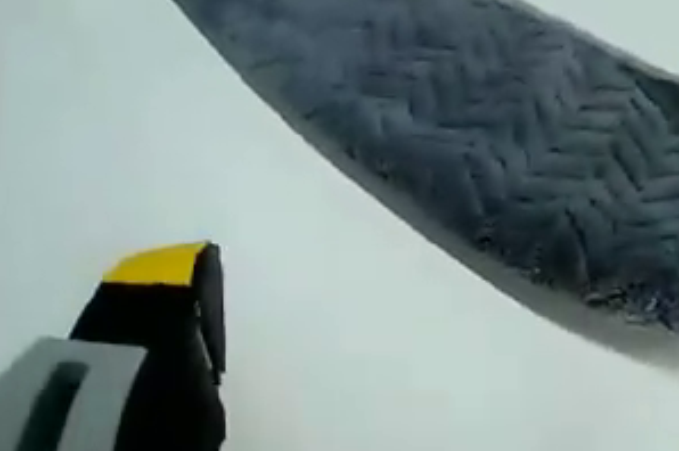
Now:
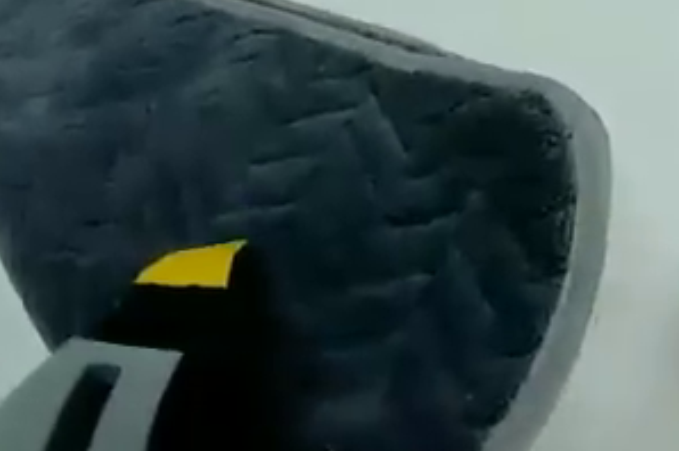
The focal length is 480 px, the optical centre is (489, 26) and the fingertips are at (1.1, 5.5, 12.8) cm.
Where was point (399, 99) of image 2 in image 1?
[654, 91]
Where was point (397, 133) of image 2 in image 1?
[660, 110]
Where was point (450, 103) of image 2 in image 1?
out of view
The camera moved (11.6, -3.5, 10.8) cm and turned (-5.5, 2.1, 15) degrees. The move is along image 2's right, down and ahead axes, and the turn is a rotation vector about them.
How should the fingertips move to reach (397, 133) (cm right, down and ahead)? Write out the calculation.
Match in image 1: (660, 110)
Lens distortion: too large to triangulate
Depth ~ 14.0 cm
Right of the camera = (x - centre x) * depth / focal length = (397 - 489) * 14.0 / 480 = -2.7 cm
Down from the camera = (y - centre y) * depth / focal length = (133 - 26) * 14.0 / 480 = 3.1 cm
Offset = (right, down, depth) - fingertips = (-2.7, 3.1, 14.0) - (1.1, 5.5, 12.8) = (-3.8, -2.4, 1.2) cm
If I closed now, would that point be between the fingertips? no
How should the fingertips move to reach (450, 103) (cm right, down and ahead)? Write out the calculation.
Match in image 1: out of view, so can't triangulate
Depth ~ 14.3 cm
Right of the camera = (x - centre x) * depth / focal length = (450 - 489) * 14.3 / 480 = -1.2 cm
Down from the camera = (y - centre y) * depth / focal length = (103 - 26) * 14.3 / 480 = 2.3 cm
Offset = (right, down, depth) - fingertips = (-1.2, 2.3, 14.3) - (1.1, 5.5, 12.8) = (-2.3, -3.2, 1.5) cm
If I closed now, would that point be between the fingertips? no
